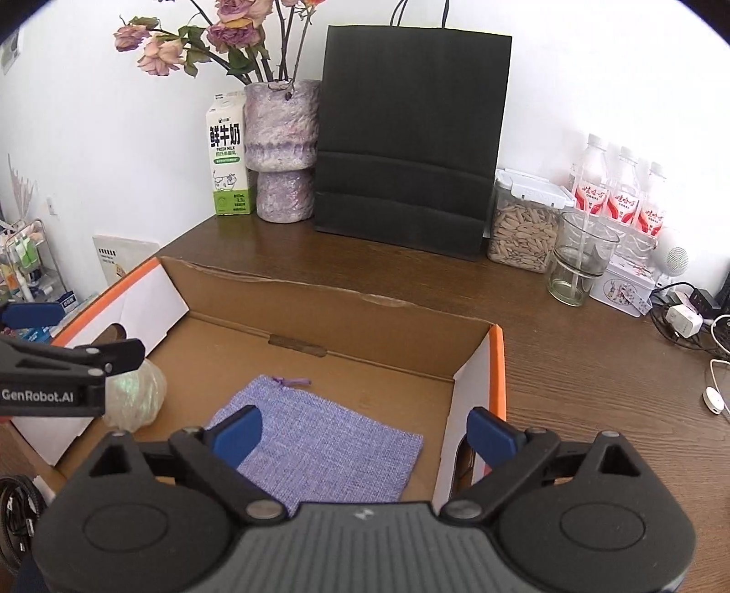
Tell me: the spot at pixel column 154, row 154 or the spot at pixel column 469, row 121, which is nearer the camera? Tell me briefly.
Answer: the spot at pixel column 469, row 121
Tell me: the spot at pixel column 289, row 192 or the spot at pixel column 558, row 219, which is nearer the camera? Tell me briefly.
Answer: the spot at pixel column 558, row 219
Estimate depth: the spot at pixel column 633, row 238. I need it in inches. Tell me briefly.
Answer: It's roughly 16.0 inches from the lens.
How far off is the spot at pixel column 597, row 130 from whoever took this picture in inches? Tell me briefly.
Answer: Close to 14.5 inches.
Find the depth of the spot at pixel column 342, row 251. I need it in inches. Tell me briefly.
Answer: That's 18.6 inches.
Could you work out the distance between the spot at pixel column 154, row 154 and the spot at pixel column 289, row 192 in inches? Tell me briefly.
Answer: They're about 18.8 inches apart.
